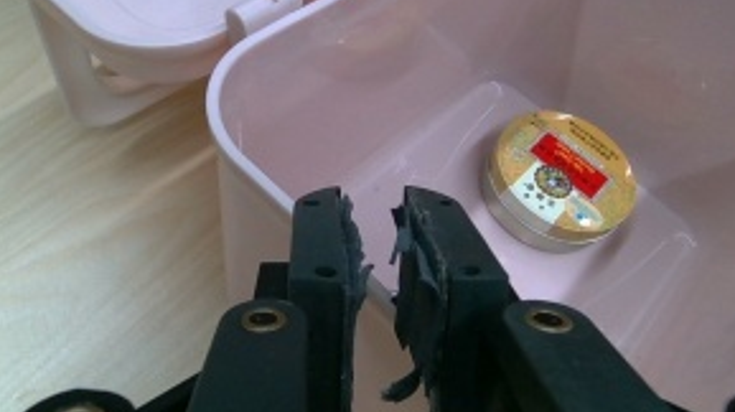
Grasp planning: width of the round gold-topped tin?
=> 6.5 cm
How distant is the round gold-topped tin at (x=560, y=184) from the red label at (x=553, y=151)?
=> 1.9 cm
